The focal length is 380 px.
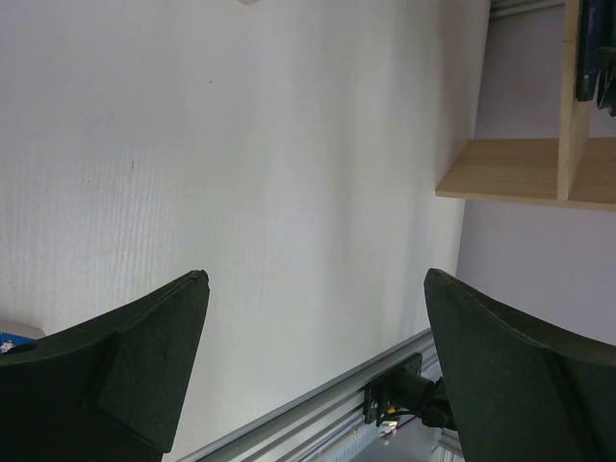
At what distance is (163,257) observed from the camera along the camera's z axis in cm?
31.3

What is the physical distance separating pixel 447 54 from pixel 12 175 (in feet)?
2.211

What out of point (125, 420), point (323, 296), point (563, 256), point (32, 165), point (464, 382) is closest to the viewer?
point (125, 420)

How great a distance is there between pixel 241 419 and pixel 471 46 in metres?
0.778

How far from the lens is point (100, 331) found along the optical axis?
8.6 centimetres

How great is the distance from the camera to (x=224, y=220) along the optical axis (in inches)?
14.00

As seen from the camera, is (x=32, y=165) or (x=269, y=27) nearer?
(x=32, y=165)

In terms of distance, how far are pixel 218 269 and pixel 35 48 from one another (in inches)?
8.37

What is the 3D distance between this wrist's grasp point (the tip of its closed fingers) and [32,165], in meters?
0.208

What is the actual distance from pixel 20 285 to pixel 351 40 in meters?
0.420

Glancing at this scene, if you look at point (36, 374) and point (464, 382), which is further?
point (464, 382)

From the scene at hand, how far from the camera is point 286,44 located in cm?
38.1

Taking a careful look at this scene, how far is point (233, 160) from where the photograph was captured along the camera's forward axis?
1.157 feet

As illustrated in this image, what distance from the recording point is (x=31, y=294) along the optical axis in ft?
0.805

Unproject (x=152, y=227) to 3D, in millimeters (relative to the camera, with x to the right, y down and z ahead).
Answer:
(-129, -3, 302)

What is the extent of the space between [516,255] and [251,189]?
0.686 m

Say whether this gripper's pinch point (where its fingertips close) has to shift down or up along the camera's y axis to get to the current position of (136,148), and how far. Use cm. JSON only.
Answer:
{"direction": "up", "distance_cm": 8.2}

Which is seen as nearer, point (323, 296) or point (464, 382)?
point (464, 382)

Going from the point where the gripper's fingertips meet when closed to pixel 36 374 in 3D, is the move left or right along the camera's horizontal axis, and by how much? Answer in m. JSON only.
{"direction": "left", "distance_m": 0.046}

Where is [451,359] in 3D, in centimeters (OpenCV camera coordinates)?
(4.4, 4.1, 11.8)

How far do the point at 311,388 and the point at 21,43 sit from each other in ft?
1.511

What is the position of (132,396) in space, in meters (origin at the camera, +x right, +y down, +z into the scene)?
(-0.044, 0.040, 0.091)

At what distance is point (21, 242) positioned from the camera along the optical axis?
0.238 meters

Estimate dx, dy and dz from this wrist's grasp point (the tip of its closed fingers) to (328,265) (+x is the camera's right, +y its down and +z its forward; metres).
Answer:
(0.020, 0.024, 0.340)

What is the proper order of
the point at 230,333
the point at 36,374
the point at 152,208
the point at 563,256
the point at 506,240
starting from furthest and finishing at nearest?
the point at 506,240, the point at 563,256, the point at 230,333, the point at 152,208, the point at 36,374

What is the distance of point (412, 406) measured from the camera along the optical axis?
633 mm

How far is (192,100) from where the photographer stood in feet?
1.025
